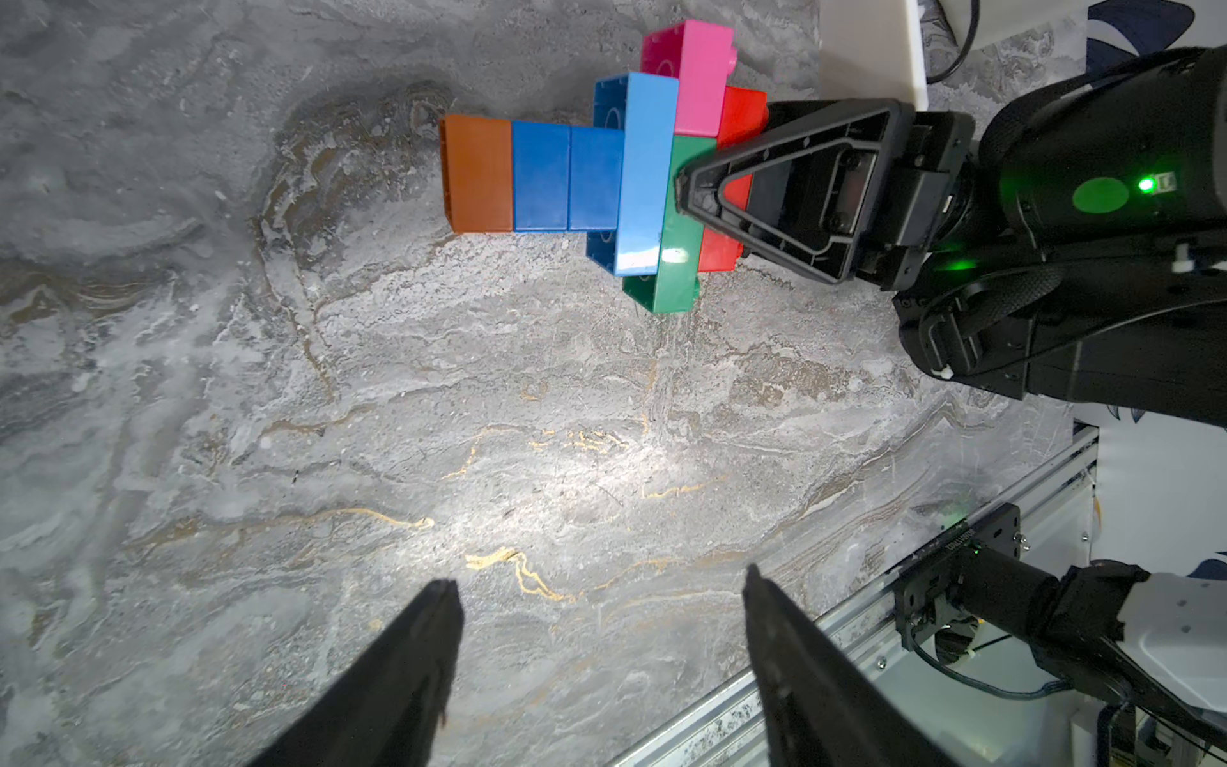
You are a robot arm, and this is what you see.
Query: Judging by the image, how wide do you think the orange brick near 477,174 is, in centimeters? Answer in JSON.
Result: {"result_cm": 2.2}
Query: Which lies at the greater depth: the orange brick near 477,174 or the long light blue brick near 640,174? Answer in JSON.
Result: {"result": "long light blue brick"}
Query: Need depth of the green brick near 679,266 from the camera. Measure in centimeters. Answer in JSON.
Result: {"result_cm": 18.1}
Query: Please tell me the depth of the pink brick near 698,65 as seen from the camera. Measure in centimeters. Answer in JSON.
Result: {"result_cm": 15.1}
